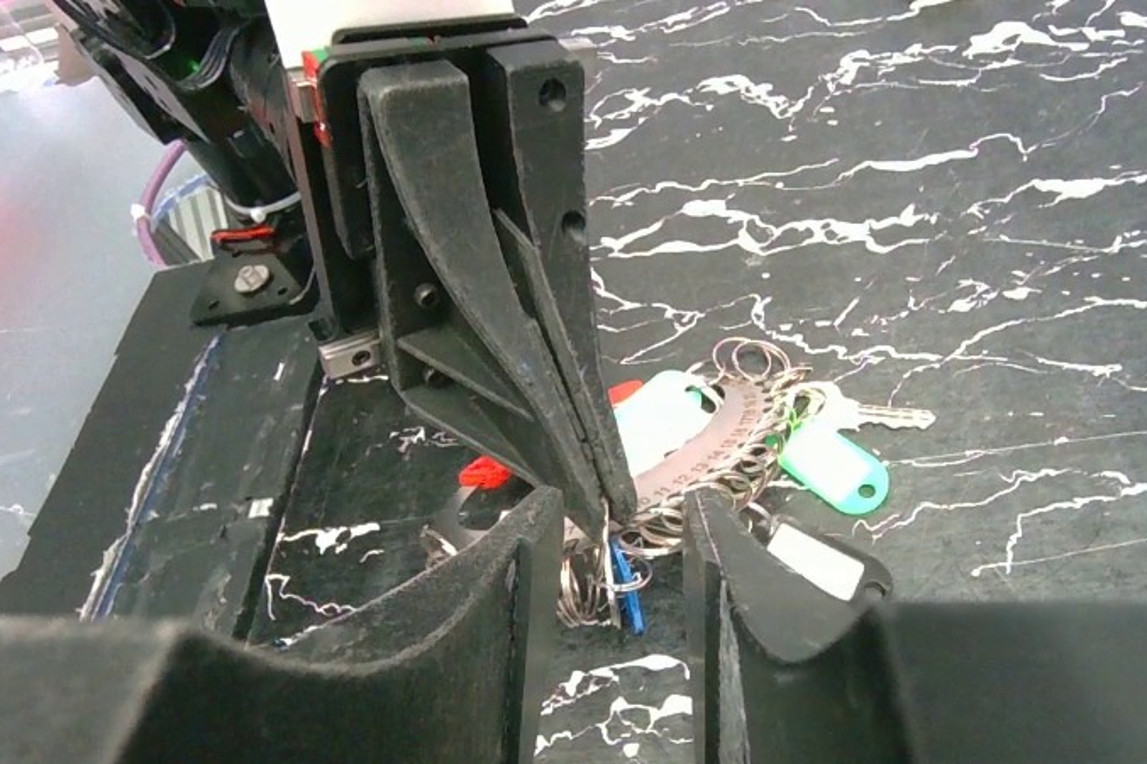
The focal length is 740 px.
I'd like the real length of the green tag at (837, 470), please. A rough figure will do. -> That's around 4 centimeters.
